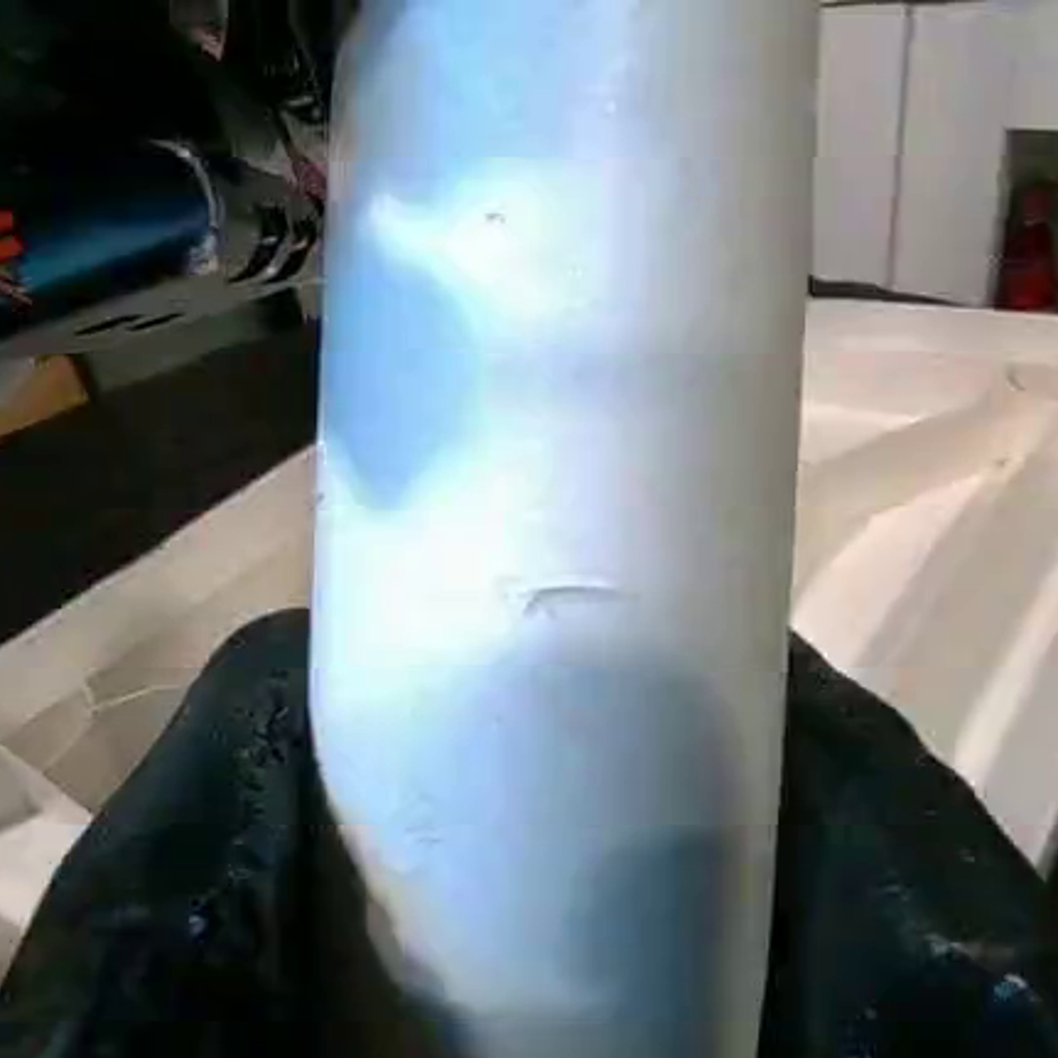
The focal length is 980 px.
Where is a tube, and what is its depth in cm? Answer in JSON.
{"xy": [568, 268], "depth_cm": 7.1}
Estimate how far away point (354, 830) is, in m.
0.079
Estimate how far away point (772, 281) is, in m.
0.076
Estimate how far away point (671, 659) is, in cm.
7.4
